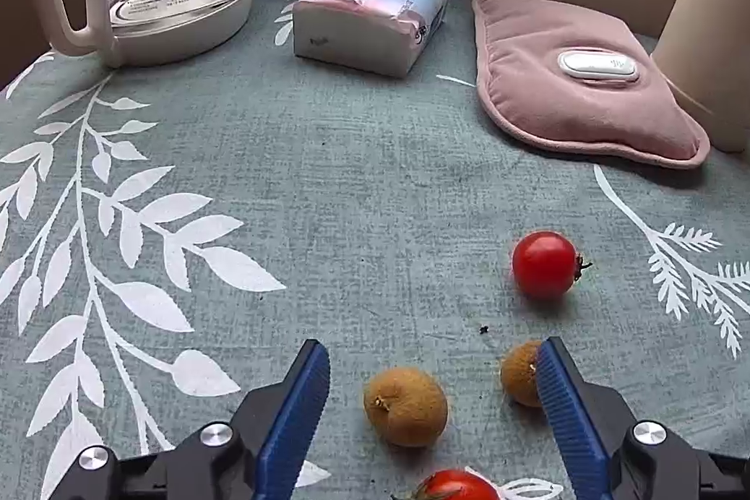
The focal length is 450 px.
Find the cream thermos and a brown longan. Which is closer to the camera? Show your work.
Cream thermos: pixel (748, 9), depth ≈ 24.8 cm
Brown longan: pixel (405, 406), depth ≈ 13.3 cm
Compare the depths: 13.3 < 24.8
Closer to the camera: brown longan
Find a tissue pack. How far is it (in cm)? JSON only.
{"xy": [373, 9], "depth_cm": 27.2}
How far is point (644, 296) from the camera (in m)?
0.203
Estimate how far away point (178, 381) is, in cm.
14.3
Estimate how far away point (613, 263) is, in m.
0.215
